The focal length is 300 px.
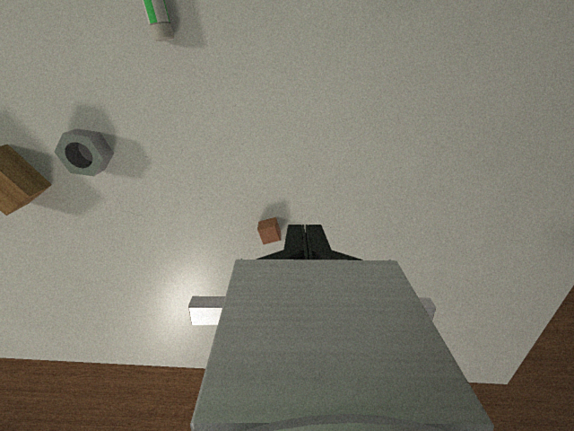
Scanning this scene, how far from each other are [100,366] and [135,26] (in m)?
1.657

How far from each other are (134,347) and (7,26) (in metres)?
0.327

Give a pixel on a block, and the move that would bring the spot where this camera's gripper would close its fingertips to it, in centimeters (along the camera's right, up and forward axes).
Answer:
[269, 231], offset (-2.4, -0.1, 11.0)

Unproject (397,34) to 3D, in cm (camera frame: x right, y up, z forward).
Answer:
(7.9, 12.8, 21.1)

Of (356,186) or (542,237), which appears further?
(542,237)

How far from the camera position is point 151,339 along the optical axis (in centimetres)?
35.1

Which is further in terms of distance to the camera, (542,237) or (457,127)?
(542,237)

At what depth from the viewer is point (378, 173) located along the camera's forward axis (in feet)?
0.848

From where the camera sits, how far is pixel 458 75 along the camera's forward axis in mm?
223

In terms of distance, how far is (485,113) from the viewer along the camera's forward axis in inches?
9.29

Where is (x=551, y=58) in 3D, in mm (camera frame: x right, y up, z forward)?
(194, 115, 219)

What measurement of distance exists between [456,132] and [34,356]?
1.711 feet

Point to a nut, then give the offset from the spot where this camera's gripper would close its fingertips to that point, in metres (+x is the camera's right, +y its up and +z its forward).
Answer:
(74,155), offset (-0.181, 0.062, 0.088)

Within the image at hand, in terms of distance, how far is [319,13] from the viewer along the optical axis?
8.09 inches

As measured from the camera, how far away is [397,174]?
0.259 meters

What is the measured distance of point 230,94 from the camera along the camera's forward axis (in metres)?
0.229

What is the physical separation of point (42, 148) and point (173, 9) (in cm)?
15.8

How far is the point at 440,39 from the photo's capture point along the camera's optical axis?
21.3 cm
